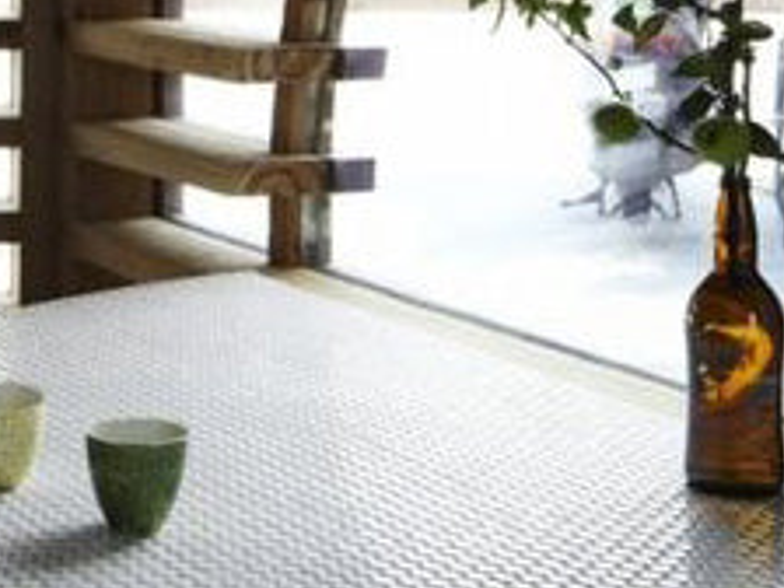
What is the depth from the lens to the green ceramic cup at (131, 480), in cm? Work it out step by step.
Opposite edges: (136, 418), (136, 541)
Physical size across the line of sight ≈ 10.9 cm
Size in the image = 541 − 418 = 123 px
Focal length ≈ 2550 px
Depth = focal length × physical size ÷ size in the image = 2550 × 10.9 ÷ 123 = 226.0 cm
